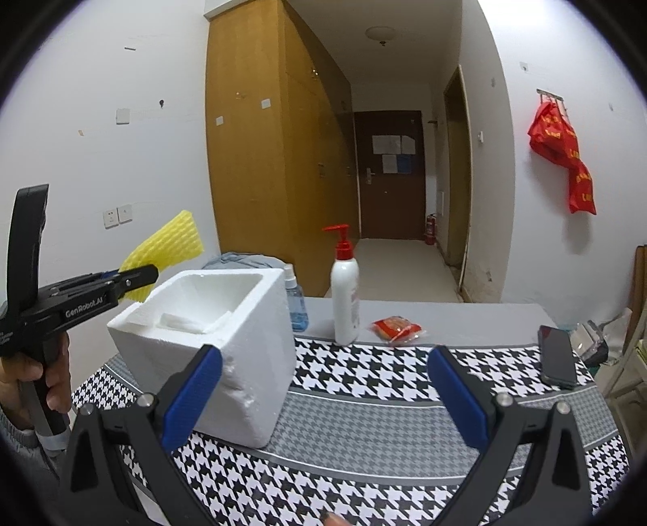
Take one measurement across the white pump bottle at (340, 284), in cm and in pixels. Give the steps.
Real size: about 4.6 cm
Opposite edges: (329, 286), (358, 283)
Size in pixels = sqrt((358 - 329)^2 + (286 - 283)^2) = 29 px
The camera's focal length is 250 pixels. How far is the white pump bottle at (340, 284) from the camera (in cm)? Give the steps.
Depth = focal length * real size / size in pixels = 250 * 4.6 / 29 = 39.7 cm
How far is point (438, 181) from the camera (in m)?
3.08
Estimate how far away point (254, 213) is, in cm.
151.0
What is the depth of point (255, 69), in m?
1.11
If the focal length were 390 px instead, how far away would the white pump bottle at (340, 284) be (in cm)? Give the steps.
Depth = focal length * real size / size in pixels = 390 * 4.6 / 29 = 61.9 cm
